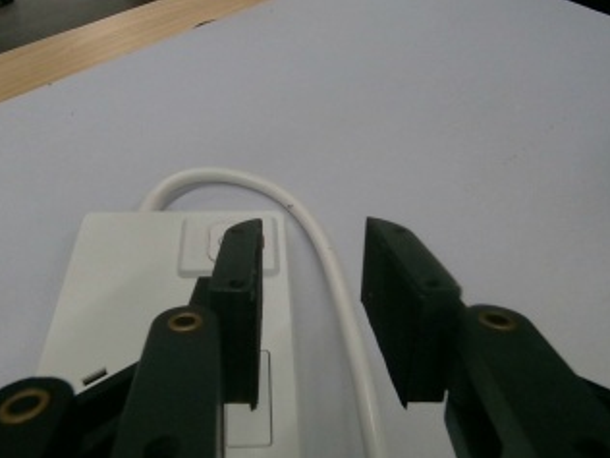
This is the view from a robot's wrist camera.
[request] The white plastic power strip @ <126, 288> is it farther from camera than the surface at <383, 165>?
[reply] no
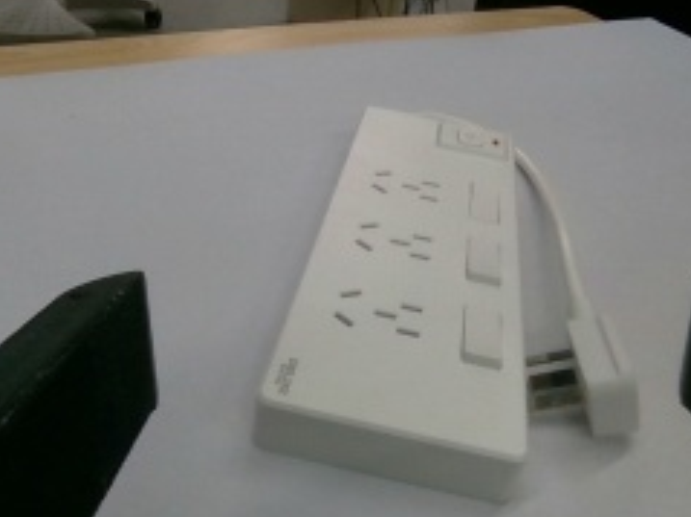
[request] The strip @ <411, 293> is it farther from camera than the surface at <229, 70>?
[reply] no
